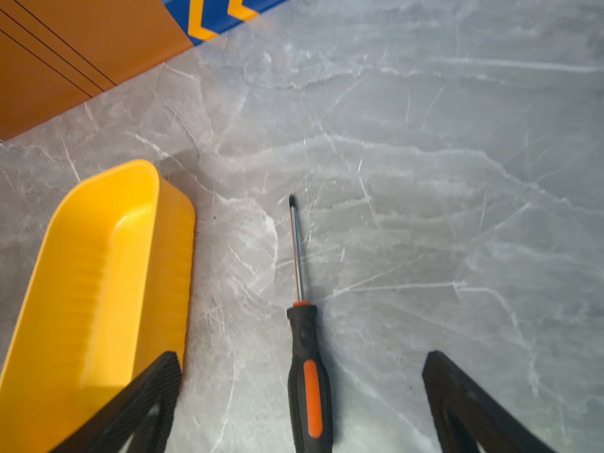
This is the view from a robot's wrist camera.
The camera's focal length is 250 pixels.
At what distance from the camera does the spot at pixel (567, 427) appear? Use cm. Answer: Approx. 14.5 centimeters.
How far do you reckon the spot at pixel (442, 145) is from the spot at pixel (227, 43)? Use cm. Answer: Approx. 36.0 centimeters.
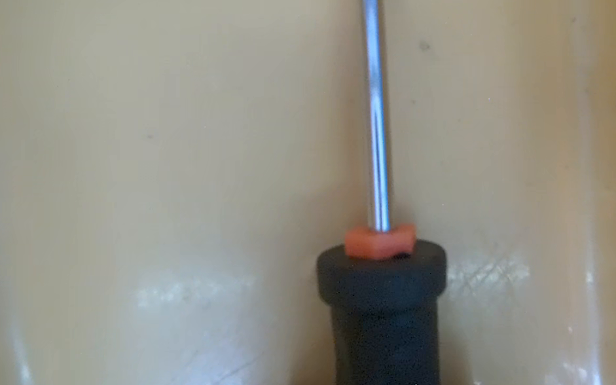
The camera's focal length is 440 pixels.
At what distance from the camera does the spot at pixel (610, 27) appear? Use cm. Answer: Approx. 8.2 centimeters.
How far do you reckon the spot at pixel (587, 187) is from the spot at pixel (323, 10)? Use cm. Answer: Approx. 7.0 centimeters.
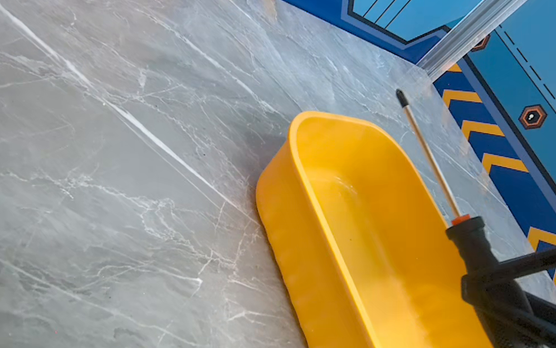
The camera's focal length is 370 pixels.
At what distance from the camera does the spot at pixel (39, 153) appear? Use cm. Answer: Approx. 21.6 centimeters.
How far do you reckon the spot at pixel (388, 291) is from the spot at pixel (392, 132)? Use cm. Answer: Approx. 26.6 centimeters.
